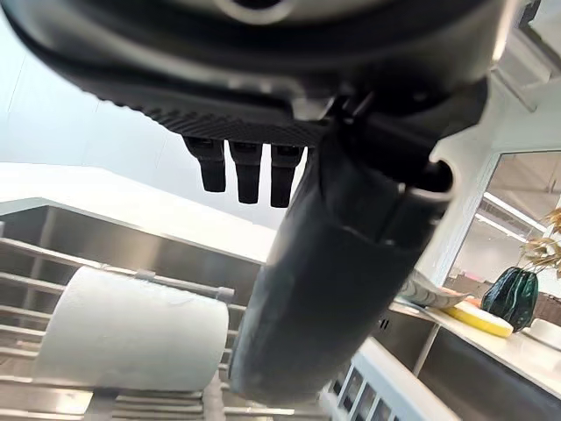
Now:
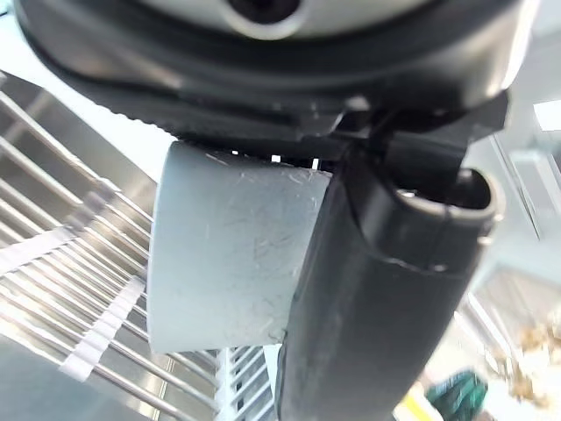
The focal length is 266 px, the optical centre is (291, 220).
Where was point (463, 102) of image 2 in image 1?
on the gripper
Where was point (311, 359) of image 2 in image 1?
on the gripper
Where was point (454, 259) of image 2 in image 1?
on the gripper
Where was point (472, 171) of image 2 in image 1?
on the gripper
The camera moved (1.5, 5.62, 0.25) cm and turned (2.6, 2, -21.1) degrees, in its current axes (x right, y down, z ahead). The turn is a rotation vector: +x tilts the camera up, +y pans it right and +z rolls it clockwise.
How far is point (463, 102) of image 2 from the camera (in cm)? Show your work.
Same point in image 1: it moves with the camera, so can't triangulate
Depth by eye ≈ 4.8 cm
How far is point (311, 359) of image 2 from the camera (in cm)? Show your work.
Same point in image 1: it moves with the camera, so can't triangulate
Depth by eye ≈ 6.7 cm
